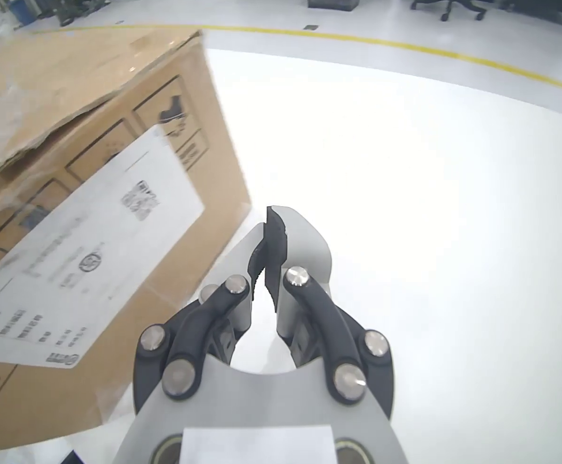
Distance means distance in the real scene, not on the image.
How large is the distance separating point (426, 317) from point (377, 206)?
0.113 metres

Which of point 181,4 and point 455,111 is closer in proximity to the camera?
point 455,111

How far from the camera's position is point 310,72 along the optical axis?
1.237ft

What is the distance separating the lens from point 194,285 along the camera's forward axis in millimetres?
210

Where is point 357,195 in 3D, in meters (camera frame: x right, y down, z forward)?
(0.082, -0.039, 0.251)

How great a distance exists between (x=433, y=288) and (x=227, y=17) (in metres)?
3.045

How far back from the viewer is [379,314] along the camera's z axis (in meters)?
0.192

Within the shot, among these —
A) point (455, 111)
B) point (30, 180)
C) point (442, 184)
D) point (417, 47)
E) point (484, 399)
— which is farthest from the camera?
point (417, 47)

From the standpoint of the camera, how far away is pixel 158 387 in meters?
0.055

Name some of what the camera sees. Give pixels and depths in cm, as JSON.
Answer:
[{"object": "white label", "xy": [83, 253], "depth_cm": 11.0}]

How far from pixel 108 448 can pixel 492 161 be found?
18.55 inches

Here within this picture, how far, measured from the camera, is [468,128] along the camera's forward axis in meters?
0.284

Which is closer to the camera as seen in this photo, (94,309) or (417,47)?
(94,309)

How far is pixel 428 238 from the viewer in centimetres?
22.0

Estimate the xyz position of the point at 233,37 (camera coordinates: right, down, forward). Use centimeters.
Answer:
(-42.1, -170.4, 184.6)

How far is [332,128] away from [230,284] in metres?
0.287

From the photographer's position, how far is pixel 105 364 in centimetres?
14.8

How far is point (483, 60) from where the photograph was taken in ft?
4.636
